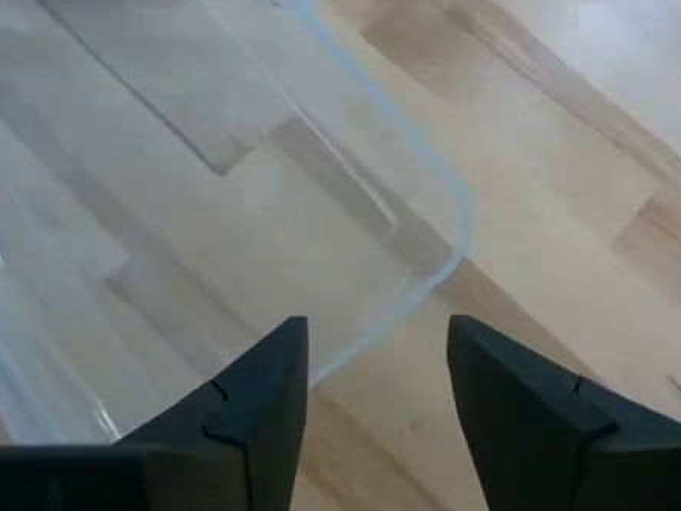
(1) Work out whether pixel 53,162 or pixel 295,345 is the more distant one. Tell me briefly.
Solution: Pixel 53,162 is the more distant one.
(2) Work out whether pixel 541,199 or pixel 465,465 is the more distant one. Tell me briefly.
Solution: Pixel 541,199 is the more distant one.
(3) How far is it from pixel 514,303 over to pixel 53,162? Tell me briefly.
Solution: About 18.4 cm, straight-line.
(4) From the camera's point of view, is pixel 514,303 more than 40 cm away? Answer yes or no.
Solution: no
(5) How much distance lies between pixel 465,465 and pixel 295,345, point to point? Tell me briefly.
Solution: About 11.4 cm.
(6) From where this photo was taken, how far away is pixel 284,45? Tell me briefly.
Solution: That's 21.3 cm.
